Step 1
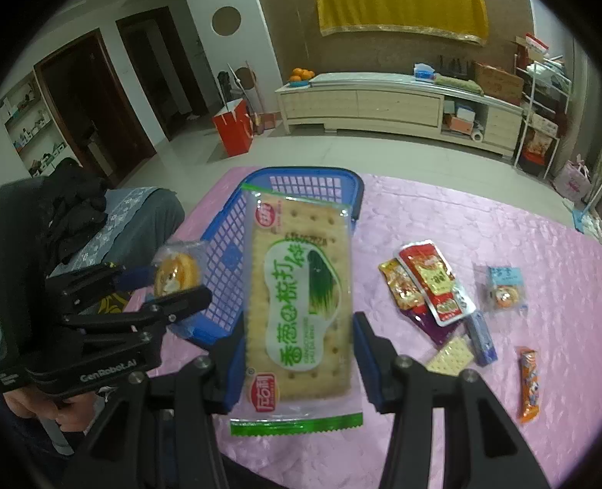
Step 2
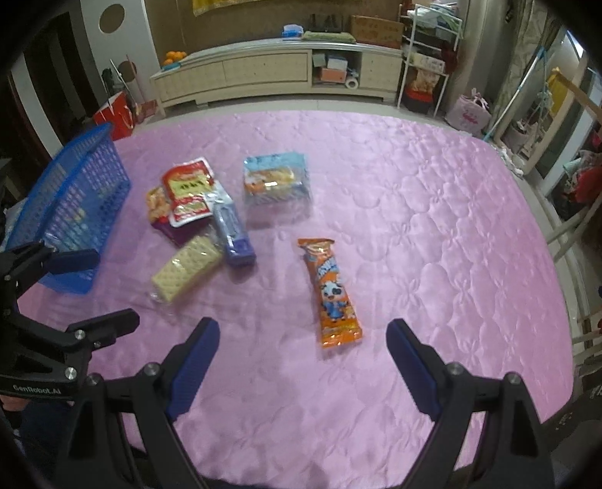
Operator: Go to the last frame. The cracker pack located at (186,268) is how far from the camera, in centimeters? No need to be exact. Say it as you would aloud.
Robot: twenty-two centimetres
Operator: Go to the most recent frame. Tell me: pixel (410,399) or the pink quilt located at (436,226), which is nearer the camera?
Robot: pixel (410,399)
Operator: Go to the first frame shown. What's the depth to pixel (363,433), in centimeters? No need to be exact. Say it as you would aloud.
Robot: twenty centimetres
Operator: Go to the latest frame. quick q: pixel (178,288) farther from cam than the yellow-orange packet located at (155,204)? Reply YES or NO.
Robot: NO
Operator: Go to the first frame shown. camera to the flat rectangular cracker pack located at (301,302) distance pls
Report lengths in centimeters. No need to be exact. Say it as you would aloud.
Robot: ten centimetres
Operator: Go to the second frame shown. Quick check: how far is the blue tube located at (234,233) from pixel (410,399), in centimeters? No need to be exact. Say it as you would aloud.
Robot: twenty-four centimetres
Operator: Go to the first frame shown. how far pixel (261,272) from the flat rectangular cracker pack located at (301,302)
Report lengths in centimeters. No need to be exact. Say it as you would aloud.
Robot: two centimetres
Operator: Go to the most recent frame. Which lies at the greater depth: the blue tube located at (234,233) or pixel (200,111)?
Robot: pixel (200,111)
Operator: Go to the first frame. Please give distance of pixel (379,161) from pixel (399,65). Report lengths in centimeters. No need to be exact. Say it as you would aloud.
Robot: eighty-five centimetres
